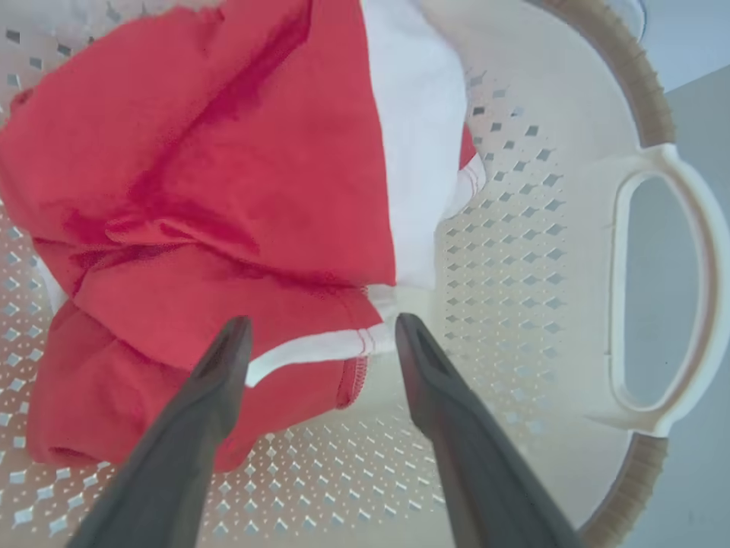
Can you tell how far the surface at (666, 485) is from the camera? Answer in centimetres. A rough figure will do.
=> About 39 centimetres.
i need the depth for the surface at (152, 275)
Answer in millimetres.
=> Roughly 174 millimetres.
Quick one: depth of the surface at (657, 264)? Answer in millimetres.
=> Roughly 412 millimetres from the viewpoint.
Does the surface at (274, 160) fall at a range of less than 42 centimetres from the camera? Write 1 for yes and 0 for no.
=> 1
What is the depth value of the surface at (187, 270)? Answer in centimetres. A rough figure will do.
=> Around 18 centimetres.
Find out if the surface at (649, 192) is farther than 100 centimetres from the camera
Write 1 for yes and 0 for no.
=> 0
